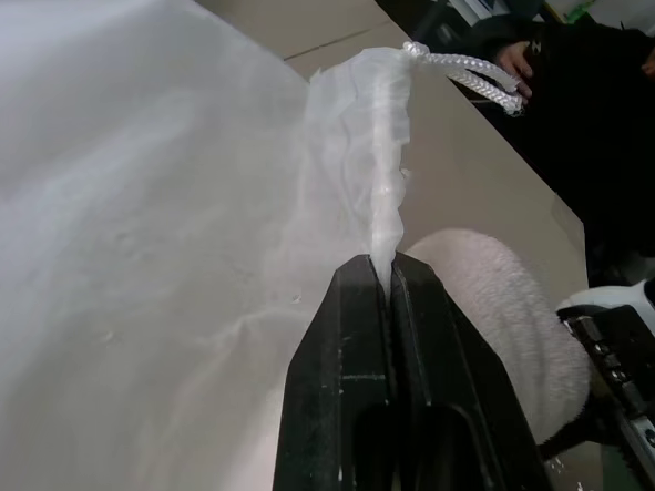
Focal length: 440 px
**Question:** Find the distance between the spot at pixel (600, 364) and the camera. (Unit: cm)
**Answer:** Depth: 15.3 centimeters.

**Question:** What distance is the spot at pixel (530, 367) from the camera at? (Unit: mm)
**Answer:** It's about 120 millimeters away.

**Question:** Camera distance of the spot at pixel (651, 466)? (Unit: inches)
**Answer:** It's about 5.4 inches away.

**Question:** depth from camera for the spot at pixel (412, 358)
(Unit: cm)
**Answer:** Roughly 6.3 centimeters from the viewpoint.

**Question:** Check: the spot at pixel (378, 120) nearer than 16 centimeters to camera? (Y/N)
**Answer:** Y

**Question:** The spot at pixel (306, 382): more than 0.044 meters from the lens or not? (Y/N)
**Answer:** Y

